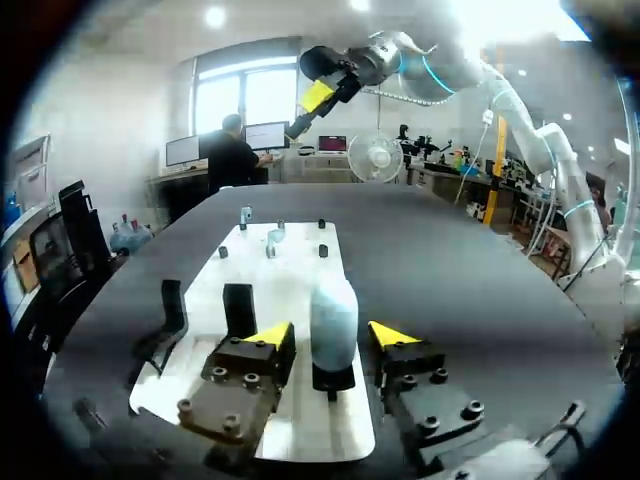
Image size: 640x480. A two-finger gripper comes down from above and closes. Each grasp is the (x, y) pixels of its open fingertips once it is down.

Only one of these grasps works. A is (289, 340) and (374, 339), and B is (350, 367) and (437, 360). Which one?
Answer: A

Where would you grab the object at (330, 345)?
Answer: [[288, 346], [376, 344]]

